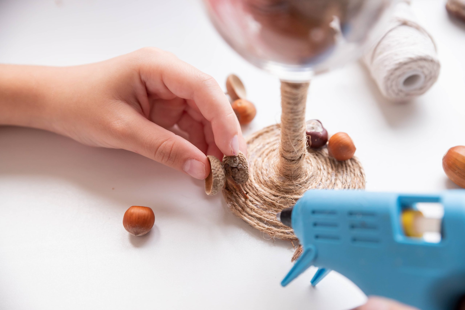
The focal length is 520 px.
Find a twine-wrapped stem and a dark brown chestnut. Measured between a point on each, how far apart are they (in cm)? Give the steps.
Twine-wrapped stem: pixel (293, 130), depth ≈ 26.7 cm
Dark brown chestnut: pixel (316, 134), depth ≈ 31.8 cm
Gap in the image plane ≈ 2.0 cm
Depth gap = 31.8 - 26.7 = 5.1 cm
Distance = √(gap in the image plane² + depth gap²) = √(2.0² + 5.1²) = 5.5 cm
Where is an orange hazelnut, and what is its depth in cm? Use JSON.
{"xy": [138, 220], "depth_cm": 29.0}
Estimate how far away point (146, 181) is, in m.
0.320
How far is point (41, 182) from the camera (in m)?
0.324
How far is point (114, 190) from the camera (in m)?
0.318
